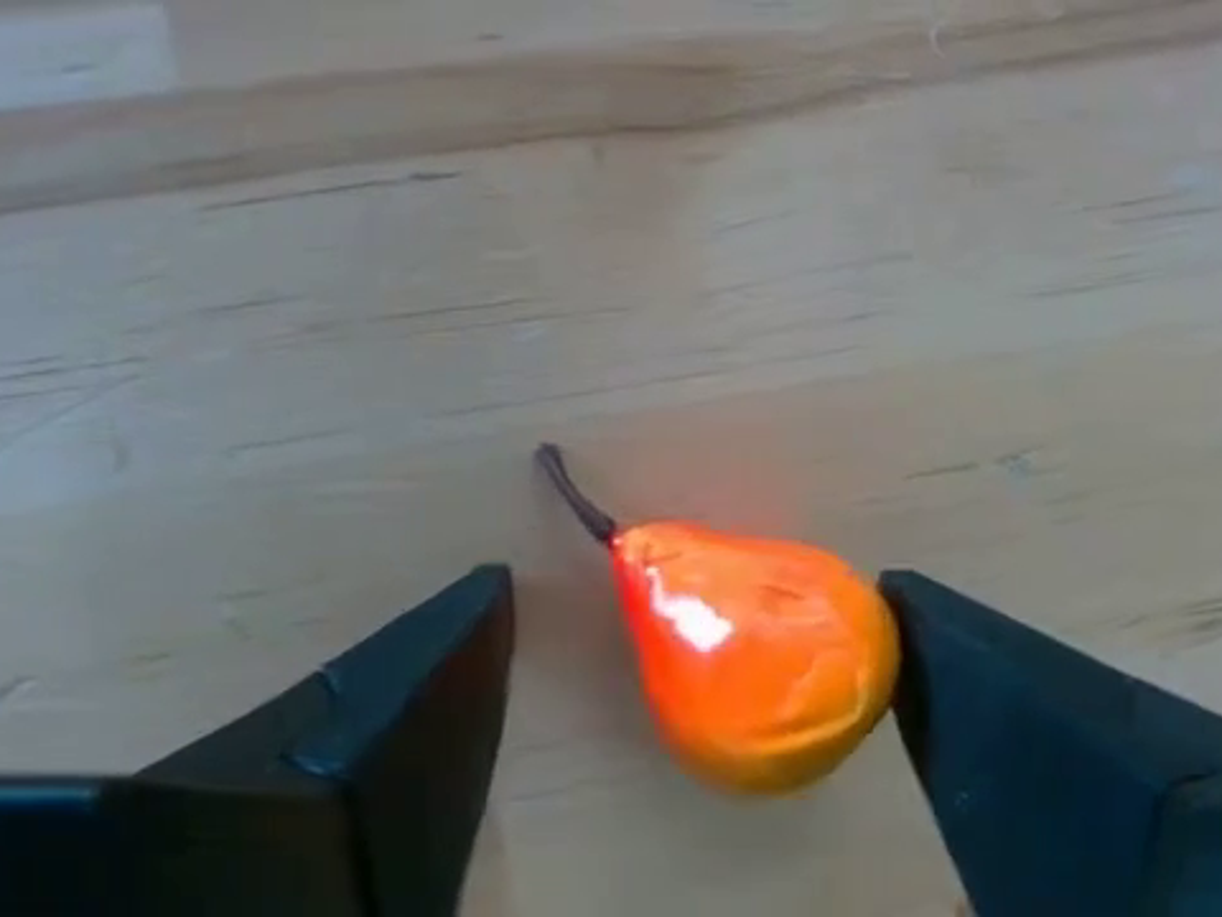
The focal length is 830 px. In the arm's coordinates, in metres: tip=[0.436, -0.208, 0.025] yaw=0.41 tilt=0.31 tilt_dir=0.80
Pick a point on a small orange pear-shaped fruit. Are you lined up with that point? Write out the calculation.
Small orange pear-shaped fruit: pixel (762, 661)
Spot straight below the gripper: (689, 608)
Gap right in the image ≈ 0.000 m
Gap up in the image ≈ 0.002 m
Image right, in the arm's axes = (cos(yaw), sin(yaw)) = (cos(0.41), sin(0.41)) = (0.917, 0.399)
Image up, in the arm's axes = (-sin(yaw), cos(yaw)) = (-0.399, 0.917)
Move = gap right × image right + gap up × image up = 0.000 × (0.917, 0.399) + 0.002 × (-0.399, 0.917) = (-0.001, 0.002) m
Target = tip + move = (0.436, -0.208) + (-0.001, 0.002) = (0.435, -0.206) m
Distance to move = √((-0.001)² + 0.002²) = 0.002 m
Lined up (within 0.02 m)? 0.002 < 0.02, so yes
